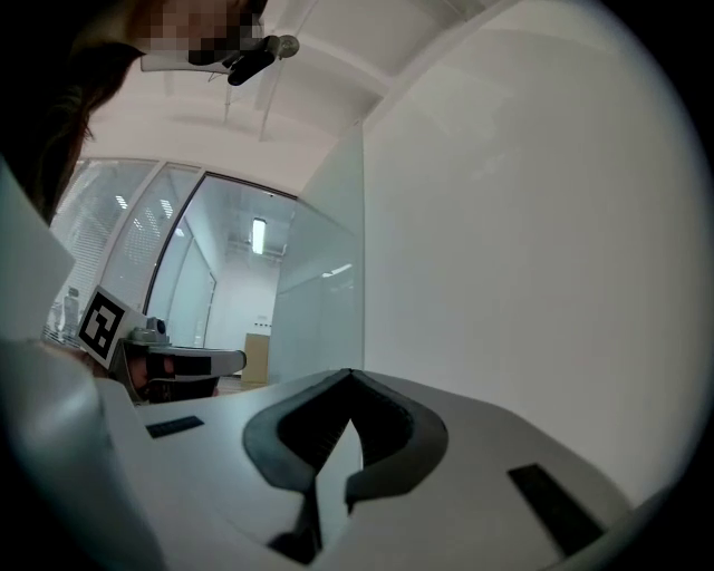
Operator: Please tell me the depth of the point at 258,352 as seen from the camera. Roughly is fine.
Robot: 392 cm
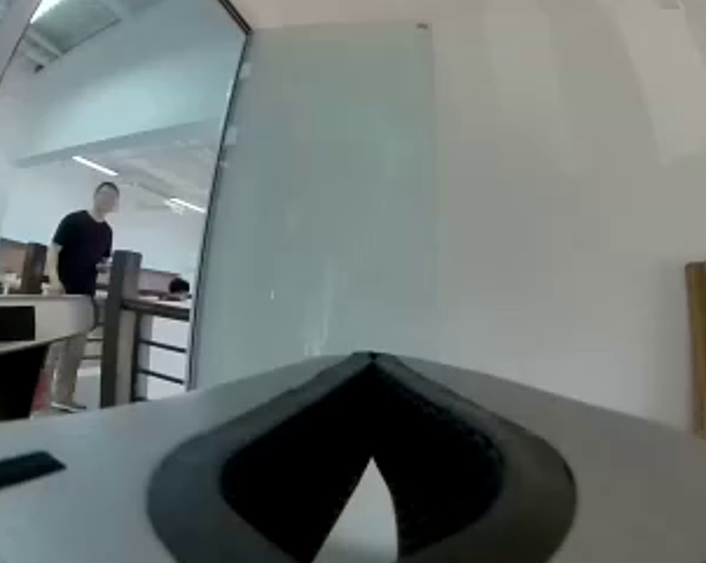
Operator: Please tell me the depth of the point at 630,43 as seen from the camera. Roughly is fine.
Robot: 110 cm
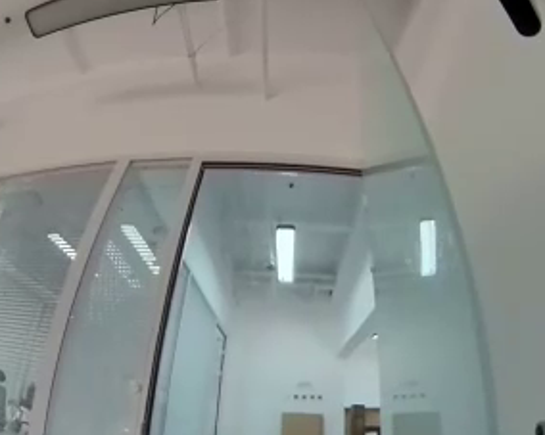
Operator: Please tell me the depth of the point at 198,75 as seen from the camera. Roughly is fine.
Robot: 231 cm
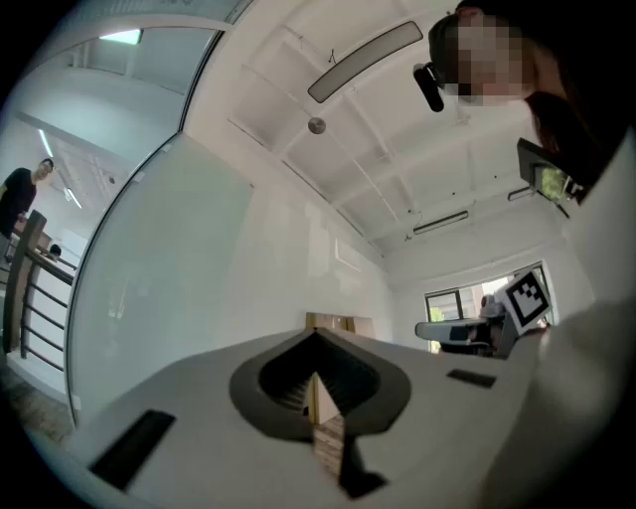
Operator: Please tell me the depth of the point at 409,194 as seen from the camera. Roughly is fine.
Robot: 262 cm
